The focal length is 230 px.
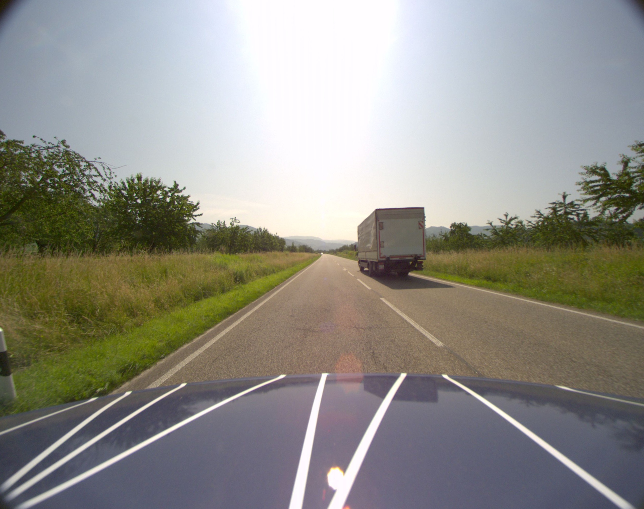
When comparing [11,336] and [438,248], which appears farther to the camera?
[438,248]

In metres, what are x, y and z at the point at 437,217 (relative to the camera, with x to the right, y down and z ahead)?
(5.21, -1.66, 10.49)

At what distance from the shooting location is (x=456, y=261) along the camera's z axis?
15365mm

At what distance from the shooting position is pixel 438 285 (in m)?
11.0

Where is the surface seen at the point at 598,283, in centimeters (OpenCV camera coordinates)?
(864, 91, 720)

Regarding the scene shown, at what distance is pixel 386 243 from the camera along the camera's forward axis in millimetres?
10456

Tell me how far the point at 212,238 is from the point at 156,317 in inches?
1577

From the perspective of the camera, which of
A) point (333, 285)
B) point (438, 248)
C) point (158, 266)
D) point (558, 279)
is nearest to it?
point (558, 279)

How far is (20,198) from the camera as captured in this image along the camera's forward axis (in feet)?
31.6

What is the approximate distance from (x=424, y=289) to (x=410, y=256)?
155 cm

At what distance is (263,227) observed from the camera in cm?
5244

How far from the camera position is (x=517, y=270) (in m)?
11.1

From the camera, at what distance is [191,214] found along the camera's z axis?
21141 millimetres

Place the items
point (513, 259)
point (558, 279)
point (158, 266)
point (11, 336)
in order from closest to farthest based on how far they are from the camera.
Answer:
point (11, 336) < point (558, 279) < point (158, 266) < point (513, 259)

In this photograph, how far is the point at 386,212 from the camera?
10512 mm

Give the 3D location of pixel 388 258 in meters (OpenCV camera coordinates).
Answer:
(3.02, 0.18, 10.52)

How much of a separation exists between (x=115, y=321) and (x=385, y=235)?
30.8 feet

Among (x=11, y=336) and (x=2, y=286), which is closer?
(x=11, y=336)

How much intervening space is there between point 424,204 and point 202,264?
11.0 metres

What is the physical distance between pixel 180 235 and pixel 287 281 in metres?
13.3

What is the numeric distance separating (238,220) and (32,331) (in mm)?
35238

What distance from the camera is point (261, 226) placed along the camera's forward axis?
52239 millimetres

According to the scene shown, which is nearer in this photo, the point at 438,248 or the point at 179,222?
the point at 438,248
